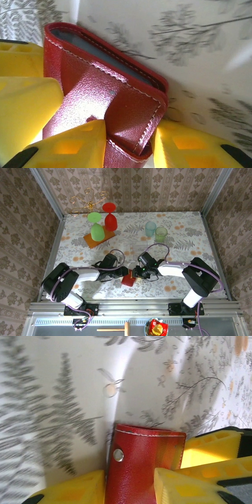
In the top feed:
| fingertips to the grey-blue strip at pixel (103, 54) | left 1 centimetre, then up 4 centimetres, then forward 2 centimetres |
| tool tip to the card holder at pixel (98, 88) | 3 centimetres |
